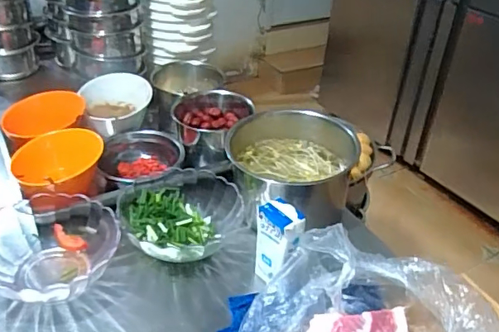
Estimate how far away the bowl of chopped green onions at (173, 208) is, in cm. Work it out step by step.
Opposite edges: (117, 214), (244, 214)
Physical size: about 20.4 cm
Apparent size = 244 - 117 = 127 px
Focal length: about 500 px
Distance from the camera = focal length * physical size / apparent size = 500 * 20.4 / 127 = 80.3 cm
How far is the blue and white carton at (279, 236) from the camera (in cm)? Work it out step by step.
Opposite edges: (270, 200), (267, 282)
Physical size: about 11.8 cm
Apparent size = sqrt((270 - 267)^2 + (282 - 200)^2) = 82 px
Distance from the camera = focal length * physical size / apparent size = 500 * 11.8 / 82 = 72.0 cm
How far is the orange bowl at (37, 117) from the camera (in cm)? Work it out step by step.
Opposite edges: (1, 131), (83, 98)
Physical size: about 16.4 cm
Apparent size = sqrt((83 - 1)^2 + (131 - 98)^2) = 88 px
Distance from the camera = focal length * physical size / apparent size = 500 * 16.4 / 88 = 93.2 cm
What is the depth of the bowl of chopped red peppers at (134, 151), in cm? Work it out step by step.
Opposite edges: (98, 164), (183, 146)
Physical size: about 15.8 cm
Apparent size = sqrt((183 - 98)^2 + (164 - 146)^2) = 87 px
Distance from the camera = focal length * physical size / apparent size = 500 * 15.8 / 87 = 90.8 cm
